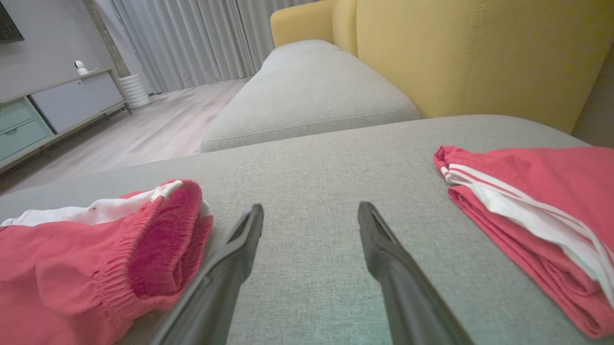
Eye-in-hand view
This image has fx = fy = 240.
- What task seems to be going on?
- Handling or folding clothes
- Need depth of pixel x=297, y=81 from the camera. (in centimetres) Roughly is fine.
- 75 cm
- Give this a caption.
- Red garments on a grey and yellow sofa
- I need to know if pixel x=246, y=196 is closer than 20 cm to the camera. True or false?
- false
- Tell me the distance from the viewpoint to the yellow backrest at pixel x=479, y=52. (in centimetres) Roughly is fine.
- 42 cm
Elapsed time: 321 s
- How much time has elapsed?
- 321 seconds have elapsed.
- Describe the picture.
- Two dark gripper fingers reach over a grey sofa seat with red and white fabric items on either side, in a room with a yellow backrest, curtains and a low cabinet.
